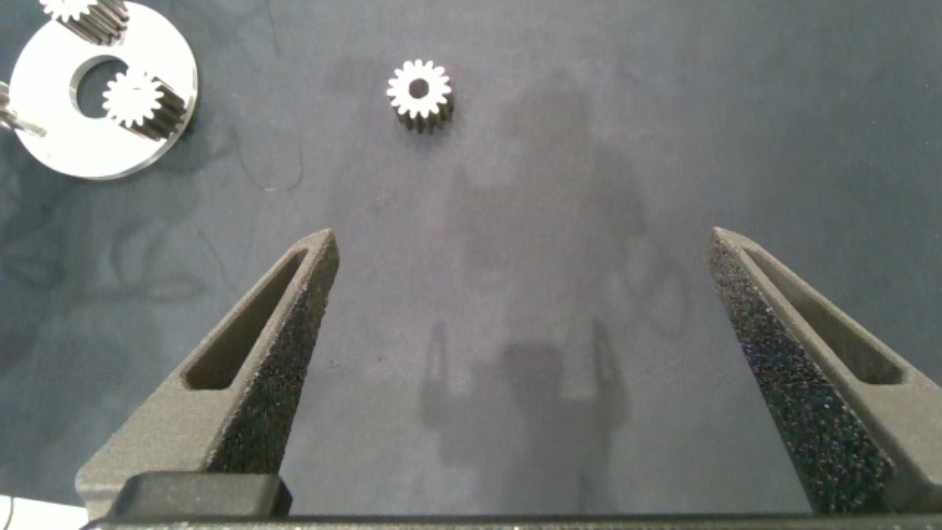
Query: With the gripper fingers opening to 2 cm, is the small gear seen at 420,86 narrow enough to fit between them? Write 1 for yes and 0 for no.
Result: 0
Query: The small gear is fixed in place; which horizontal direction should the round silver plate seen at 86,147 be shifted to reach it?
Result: right
